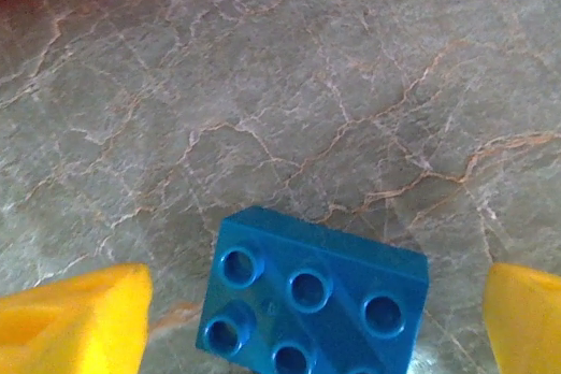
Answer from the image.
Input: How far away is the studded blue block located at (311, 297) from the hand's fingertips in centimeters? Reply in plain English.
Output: I'd put it at 0.5 centimeters.
